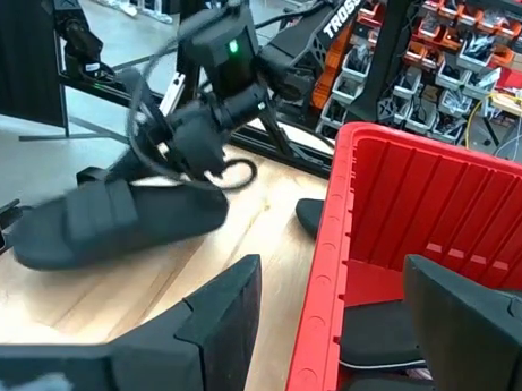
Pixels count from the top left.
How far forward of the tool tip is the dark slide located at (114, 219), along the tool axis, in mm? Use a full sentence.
Looking down the gripper's axis, the fingertips are behind the dark slide located at (114, 219) by 272 mm.
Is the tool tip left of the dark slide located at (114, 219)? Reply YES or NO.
NO
